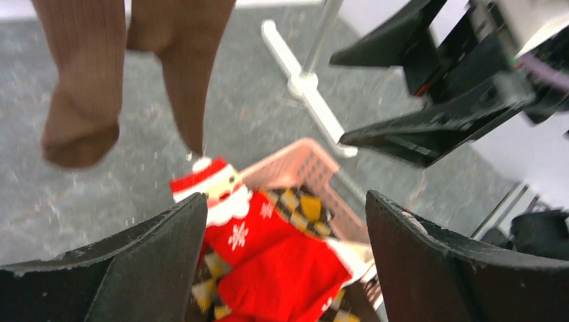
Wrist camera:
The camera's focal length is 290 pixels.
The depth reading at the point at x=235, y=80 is 55.5 centimetres.
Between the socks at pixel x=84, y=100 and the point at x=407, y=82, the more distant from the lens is the point at x=407, y=82.
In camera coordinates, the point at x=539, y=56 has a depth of 22.0 centimetres.
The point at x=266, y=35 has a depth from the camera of 64.5 centimetres.
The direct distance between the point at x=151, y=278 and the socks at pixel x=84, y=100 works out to 18.0 centimetres.
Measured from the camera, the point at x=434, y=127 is 20.6 centimetres away.
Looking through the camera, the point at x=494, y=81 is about 17.8 centimetres away.
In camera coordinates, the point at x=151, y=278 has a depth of 8.8 centimetres.
